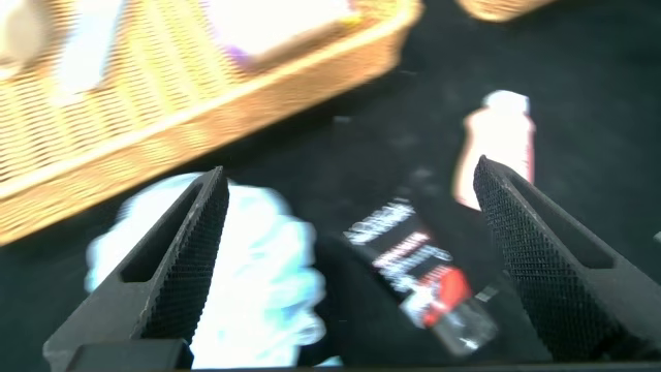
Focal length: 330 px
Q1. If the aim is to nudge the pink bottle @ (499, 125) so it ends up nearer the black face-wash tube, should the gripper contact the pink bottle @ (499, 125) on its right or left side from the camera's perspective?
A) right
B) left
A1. A)

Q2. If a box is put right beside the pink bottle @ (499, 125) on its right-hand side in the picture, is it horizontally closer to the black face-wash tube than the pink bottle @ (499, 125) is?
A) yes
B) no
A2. B)

